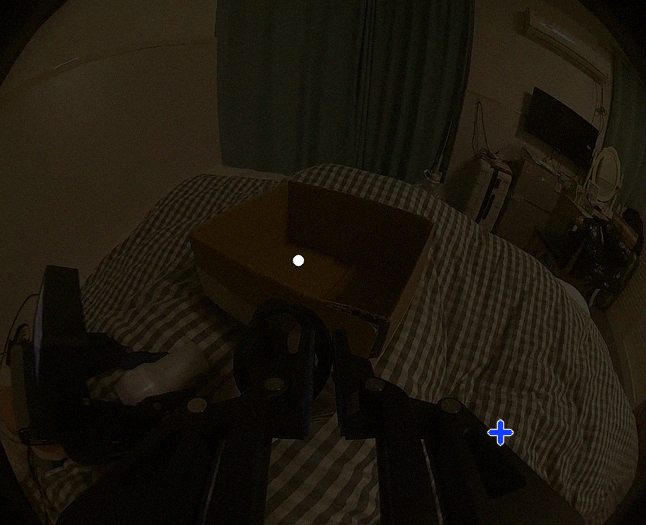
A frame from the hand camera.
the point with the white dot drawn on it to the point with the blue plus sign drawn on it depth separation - 175 mm
